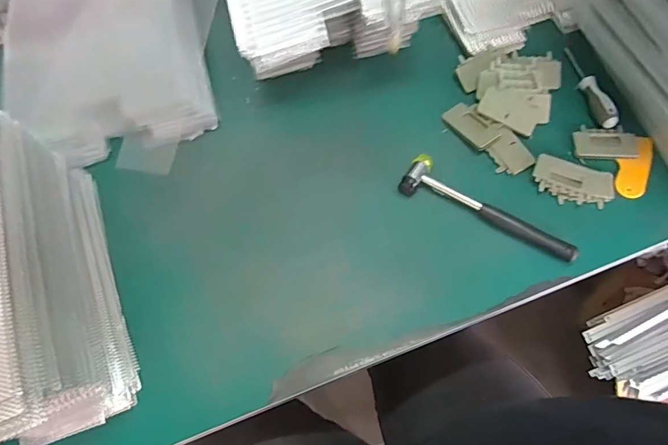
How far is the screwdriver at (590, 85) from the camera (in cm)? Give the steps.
Edge pixels: (568, 47), (610, 129)
Actual span parallel to the image plane ≈ 13.8 cm
Span in the image = √((610 - 568)² + (129 - 47)²) = 92 px
Focal length ≈ 440 px
Depth = focal length × actual span / span in the image = 440 × 13.8 / 92 = 66.0 cm
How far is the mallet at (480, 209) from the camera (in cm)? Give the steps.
Edge pixels: (407, 171), (578, 256)
Actual span parallel to the image plane ≈ 25.8 cm
Span in the image = √((578 - 407)² + (256 - 171)²) = 191 px
Depth = focal length × actual span / span in the image = 440 × 25.8 / 191 = 59.4 cm
